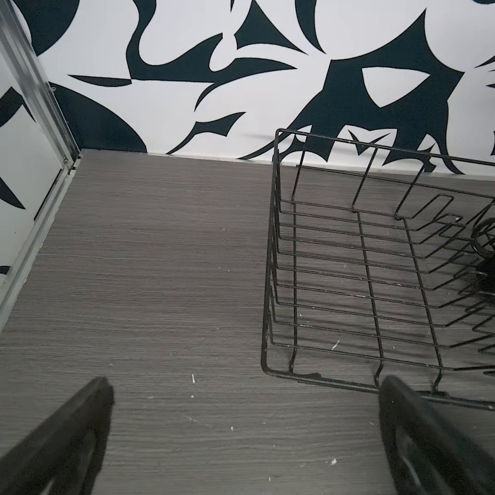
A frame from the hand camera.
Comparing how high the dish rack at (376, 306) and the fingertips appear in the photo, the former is higher.
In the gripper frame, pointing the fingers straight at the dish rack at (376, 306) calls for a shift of 19.8 centimeters right and 17.5 centimeters down.
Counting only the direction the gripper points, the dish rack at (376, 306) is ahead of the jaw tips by 25.2 centimeters.
